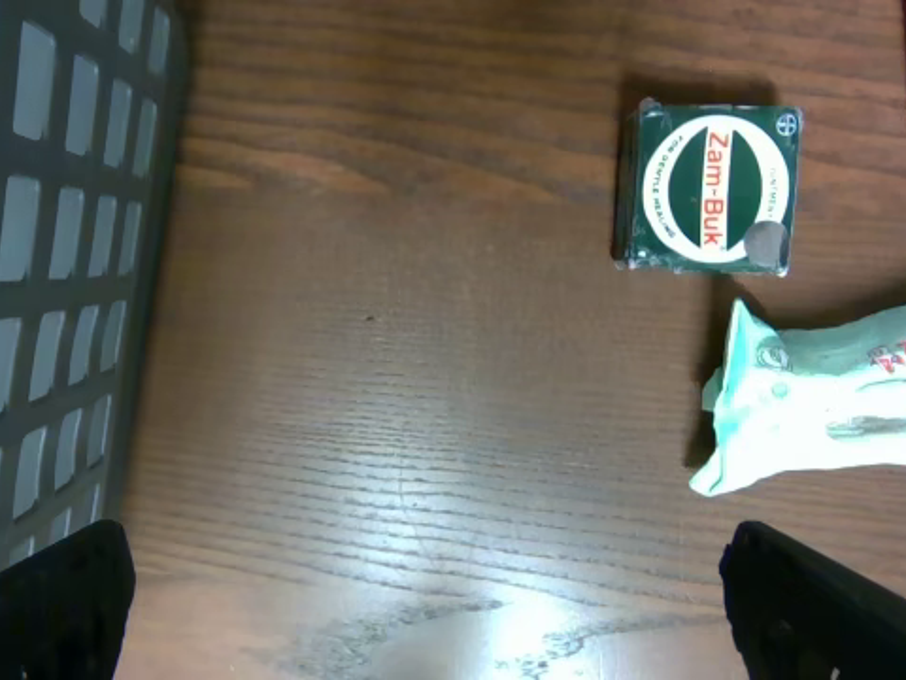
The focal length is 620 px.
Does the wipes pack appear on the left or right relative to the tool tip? right
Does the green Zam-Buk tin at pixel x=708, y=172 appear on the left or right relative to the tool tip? right
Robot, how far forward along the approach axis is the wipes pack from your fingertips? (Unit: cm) around 12.3 cm
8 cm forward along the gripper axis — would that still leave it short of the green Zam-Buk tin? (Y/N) Y
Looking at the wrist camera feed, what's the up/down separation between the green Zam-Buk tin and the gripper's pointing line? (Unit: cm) 2.8 cm up
